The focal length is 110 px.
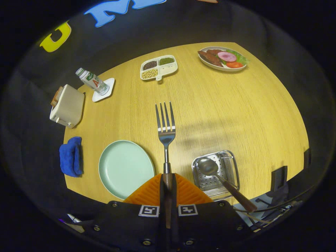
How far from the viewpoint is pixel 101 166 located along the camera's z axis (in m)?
0.30

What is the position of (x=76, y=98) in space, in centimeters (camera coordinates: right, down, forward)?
(-49.5, -17.4, 44.1)

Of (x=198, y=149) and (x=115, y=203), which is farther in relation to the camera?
(x=198, y=149)

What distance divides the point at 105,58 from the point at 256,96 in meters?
0.80

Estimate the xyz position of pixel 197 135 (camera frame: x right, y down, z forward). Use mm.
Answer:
(80, 31, 294)

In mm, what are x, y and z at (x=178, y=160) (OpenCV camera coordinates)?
(29, 105, 283)

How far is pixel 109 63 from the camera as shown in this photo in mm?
533

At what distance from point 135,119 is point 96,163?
0.25 metres

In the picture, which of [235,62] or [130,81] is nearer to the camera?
[235,62]

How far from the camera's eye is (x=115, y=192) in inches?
10.40

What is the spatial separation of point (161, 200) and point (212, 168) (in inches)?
7.07

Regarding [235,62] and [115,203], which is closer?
[115,203]

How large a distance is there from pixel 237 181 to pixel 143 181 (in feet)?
0.85

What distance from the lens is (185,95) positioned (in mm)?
354

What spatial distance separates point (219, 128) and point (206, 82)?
19.5 centimetres

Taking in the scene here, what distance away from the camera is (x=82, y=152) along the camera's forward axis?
0.37 m

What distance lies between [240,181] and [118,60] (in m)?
0.87

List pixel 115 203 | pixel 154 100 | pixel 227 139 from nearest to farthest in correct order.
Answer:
pixel 115 203
pixel 227 139
pixel 154 100

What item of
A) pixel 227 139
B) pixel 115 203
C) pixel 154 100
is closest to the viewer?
pixel 115 203

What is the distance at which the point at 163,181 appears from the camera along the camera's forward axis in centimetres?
11.7

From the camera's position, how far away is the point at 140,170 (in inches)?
11.43

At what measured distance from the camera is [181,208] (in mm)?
60

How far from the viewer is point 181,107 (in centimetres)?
34.1
